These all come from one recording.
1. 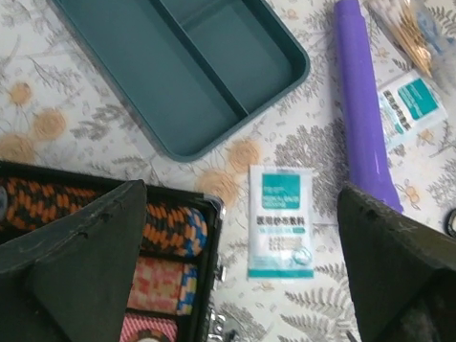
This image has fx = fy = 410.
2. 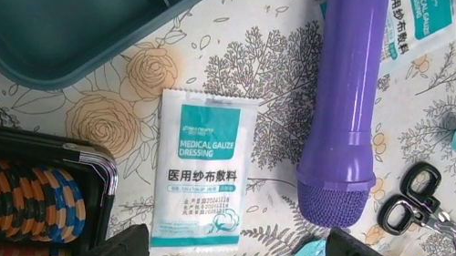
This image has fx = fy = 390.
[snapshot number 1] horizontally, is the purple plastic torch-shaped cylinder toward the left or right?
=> Right.
